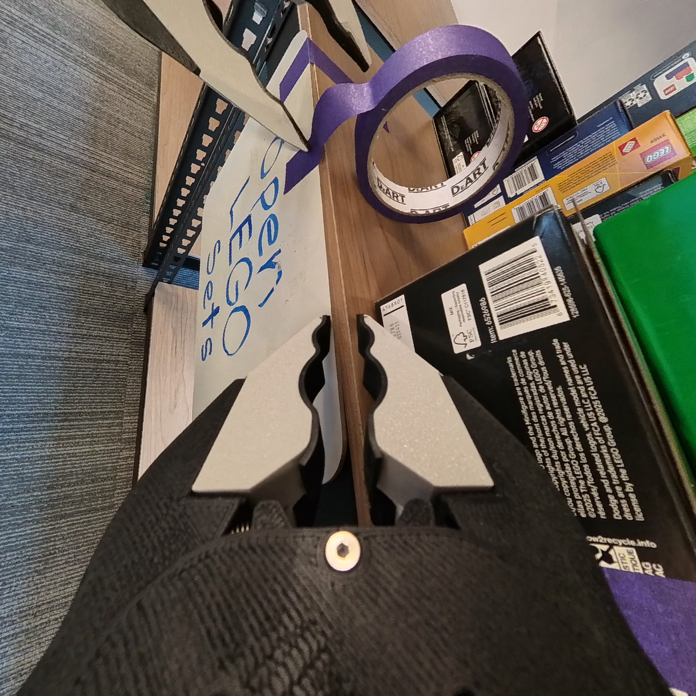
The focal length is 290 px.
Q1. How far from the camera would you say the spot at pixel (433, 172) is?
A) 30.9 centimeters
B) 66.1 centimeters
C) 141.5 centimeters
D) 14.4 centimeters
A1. A)

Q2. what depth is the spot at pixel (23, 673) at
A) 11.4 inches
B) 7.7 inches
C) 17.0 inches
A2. C)

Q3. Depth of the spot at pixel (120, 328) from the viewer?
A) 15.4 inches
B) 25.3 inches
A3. B)

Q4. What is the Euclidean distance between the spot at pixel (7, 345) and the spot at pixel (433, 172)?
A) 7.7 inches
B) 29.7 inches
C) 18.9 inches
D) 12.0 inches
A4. B)

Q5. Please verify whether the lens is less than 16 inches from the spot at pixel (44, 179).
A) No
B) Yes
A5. A)

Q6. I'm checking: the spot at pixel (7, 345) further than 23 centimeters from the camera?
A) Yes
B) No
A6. A)

